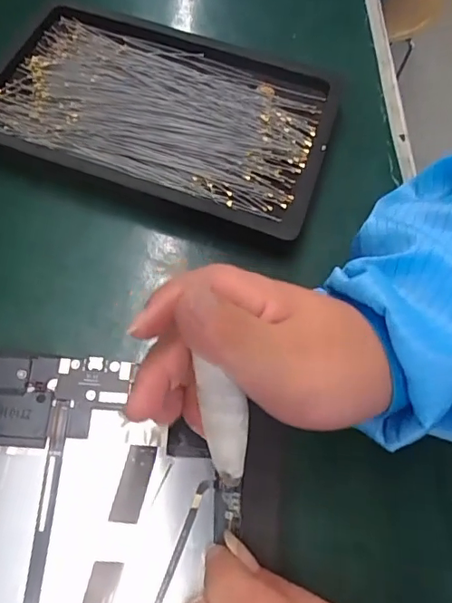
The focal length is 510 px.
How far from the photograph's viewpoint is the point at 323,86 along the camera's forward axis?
0.37 m

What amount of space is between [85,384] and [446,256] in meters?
0.18

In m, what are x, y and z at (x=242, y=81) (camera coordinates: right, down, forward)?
(0.012, -0.164, 0.369)

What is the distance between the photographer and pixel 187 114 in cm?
34.5

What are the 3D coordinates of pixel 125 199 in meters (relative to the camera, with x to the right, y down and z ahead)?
(-0.064, -0.066, 0.318)

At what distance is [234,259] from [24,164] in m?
0.15

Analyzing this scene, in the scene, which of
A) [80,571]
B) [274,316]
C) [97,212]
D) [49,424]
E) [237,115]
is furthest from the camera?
[237,115]

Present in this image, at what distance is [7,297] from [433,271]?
23.5 centimetres

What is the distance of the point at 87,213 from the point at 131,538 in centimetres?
18.5

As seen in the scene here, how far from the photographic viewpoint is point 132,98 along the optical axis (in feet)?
1.14

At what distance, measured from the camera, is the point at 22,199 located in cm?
31.8

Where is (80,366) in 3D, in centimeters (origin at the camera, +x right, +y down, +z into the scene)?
(-7.5, 3.3, 25.9)

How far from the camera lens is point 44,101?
0.34 meters

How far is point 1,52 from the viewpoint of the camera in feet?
1.37

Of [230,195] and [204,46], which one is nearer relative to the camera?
[230,195]

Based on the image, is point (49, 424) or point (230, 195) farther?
point (230, 195)

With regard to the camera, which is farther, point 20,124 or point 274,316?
point 20,124

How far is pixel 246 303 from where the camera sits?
0.20 meters

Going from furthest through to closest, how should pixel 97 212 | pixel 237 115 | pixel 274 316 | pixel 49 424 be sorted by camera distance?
pixel 237 115
pixel 97 212
pixel 49 424
pixel 274 316

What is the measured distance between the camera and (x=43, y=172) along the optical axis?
0.32m

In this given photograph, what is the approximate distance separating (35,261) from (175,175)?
106 millimetres

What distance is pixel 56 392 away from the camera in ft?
0.83

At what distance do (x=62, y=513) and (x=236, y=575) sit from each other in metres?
0.08
